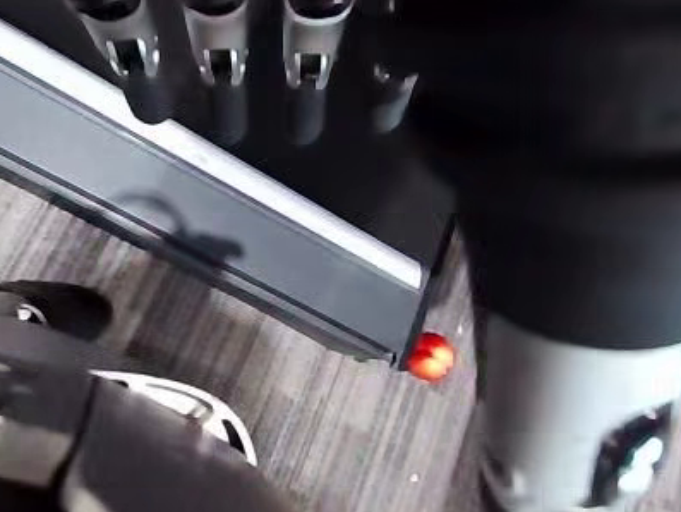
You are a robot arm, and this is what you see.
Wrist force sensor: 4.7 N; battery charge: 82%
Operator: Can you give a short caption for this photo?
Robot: A robot's view down past dark mechanical parts and a black and grey piece with a pale edge, above a wood-look floor.
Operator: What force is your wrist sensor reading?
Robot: My wrist force sensor reads 4.7 N.
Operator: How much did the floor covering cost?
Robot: I can't tell from a photo.
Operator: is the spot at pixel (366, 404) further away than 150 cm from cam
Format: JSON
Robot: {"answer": false}
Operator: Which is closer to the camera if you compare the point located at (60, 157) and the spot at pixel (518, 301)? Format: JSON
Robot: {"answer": "spot at pixel (518, 301)"}
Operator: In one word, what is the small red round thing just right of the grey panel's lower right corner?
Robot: Ball
